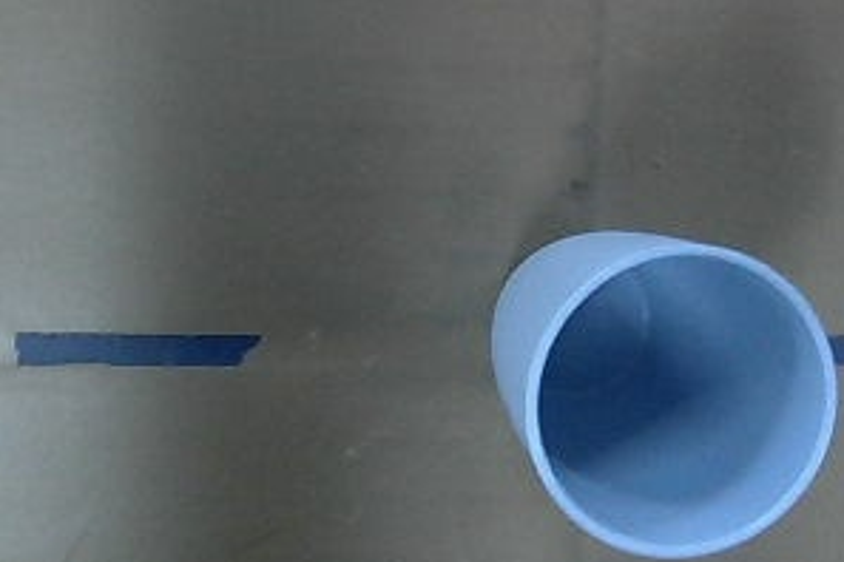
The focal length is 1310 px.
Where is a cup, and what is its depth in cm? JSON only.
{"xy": [663, 364], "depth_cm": 42.1}
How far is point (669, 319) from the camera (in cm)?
41.7
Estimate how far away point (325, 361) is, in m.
0.418
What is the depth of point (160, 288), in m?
0.409
